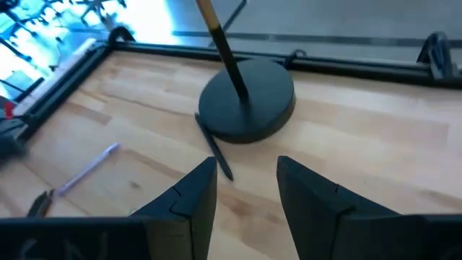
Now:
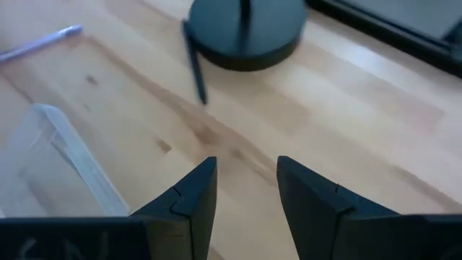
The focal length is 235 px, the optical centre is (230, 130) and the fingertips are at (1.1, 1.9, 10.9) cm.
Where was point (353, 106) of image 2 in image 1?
[363, 144]
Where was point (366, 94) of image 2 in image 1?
[370, 130]
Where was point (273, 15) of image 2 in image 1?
[266, 87]
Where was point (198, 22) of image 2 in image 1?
[207, 113]
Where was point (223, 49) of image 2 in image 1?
[231, 128]
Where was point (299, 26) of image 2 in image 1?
[291, 89]
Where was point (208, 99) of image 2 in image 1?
[234, 175]
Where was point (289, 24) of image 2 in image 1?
[282, 90]
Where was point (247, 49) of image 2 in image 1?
[253, 121]
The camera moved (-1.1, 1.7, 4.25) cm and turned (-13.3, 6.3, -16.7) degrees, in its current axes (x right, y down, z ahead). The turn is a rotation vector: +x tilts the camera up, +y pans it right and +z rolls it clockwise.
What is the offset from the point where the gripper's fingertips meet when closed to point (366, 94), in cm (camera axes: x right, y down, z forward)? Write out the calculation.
Same point in image 1: (370, 130)
Lens distortion: small
Corrected for the turn = (370, 130) rotated by (13.3, -6.3, 16.7) degrees = (340, 112)
Disparity in x = 340 - 366 = -26 px
Pixels from centre = 340 - 230 = 110 px
Depth = (focal length × move right - pixels from centre × move ahead) / disparity = (235 × (-1.1) - 110 × 4.25) / (-26) = (-258.5 - 467.5) / (-26) = -726 / (-26) = 27.9 cm
Right of the camera = (x - centre x) × depth / focal length = (366 - 230) × 27.9 / 235 = 16.1 cm
Down from the camera = (y - centre y) × depth / focal length = (94 - 130) × 27.9 / 235 = -4.3 cm
From the fingertips = (right, down, depth) - fingertips = (16.1, -4.3, 27.9) - (1.1, 1.9, 10.9) = (15.0, -6.2, 17.0) cm
If I closed now, would that point be between the fingertips? no
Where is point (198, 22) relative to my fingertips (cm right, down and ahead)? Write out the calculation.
Same point in image 1: (207, 113)
Lens distortion: small
Corrected for the turn = (207, 113) rotated by (13.3, -6.3, 16.7) degrees = (194, 46)
Disparity in y = 46 - 22 = 24 px
Pixels from centre = 46 - 130 = -84 px
Depth = (focal length × move down - pixels from centre × move ahead) / disparity = (235 × 1.7 - (-84) × 4.25) / 24 = (399.5 - (-357)) / 24 = 756.5 / 24 = 31.5 cm
Right of the camera = (x - centre x) × depth / focal length = (198 - 230) × 31.5 / 235 = -4.3 cm
Down from the camera = (y - centre y) × depth / focal length = (22 - 130) × 31.5 / 235 = -14.5 cm
From the fingertips = (right, down, depth) - fingertips = (-4.3, -14.5, 31.5) - (1.1, 1.9, 10.9) = (-5.4, -16.4, 20.6) cm
If I closed now, would that point be between the fingertips? no
